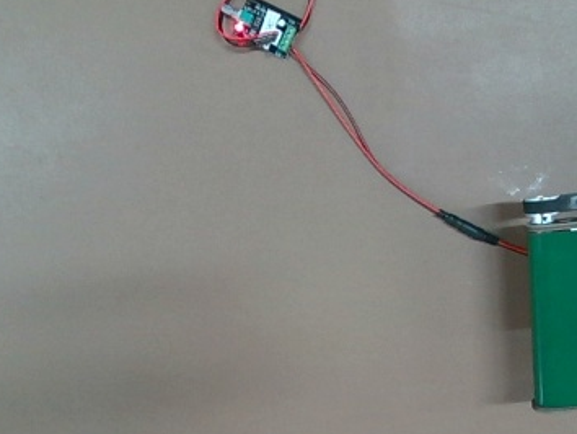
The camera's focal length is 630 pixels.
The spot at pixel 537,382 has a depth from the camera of 0.505 m.
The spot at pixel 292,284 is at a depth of 0.577 m.
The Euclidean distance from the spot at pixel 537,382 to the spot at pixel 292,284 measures 0.228 m.
